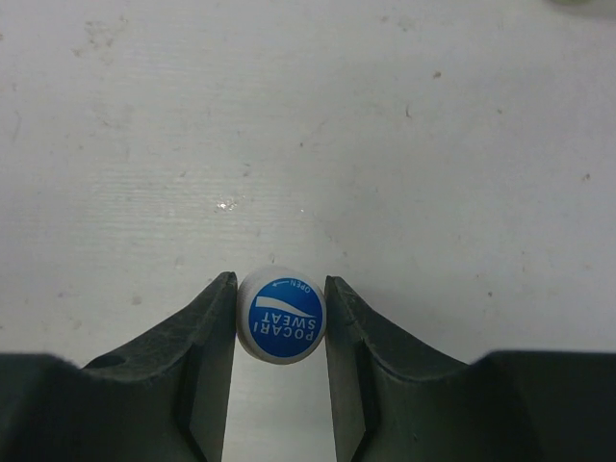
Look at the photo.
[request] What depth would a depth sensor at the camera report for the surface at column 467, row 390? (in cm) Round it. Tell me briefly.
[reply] Depth: 4 cm.
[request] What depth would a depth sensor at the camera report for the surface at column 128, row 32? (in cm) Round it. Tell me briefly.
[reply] Depth: 24 cm.
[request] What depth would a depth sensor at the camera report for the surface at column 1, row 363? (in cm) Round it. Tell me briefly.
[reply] Depth: 3 cm.
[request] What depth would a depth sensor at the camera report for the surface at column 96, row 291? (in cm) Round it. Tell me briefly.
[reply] Depth: 23 cm.
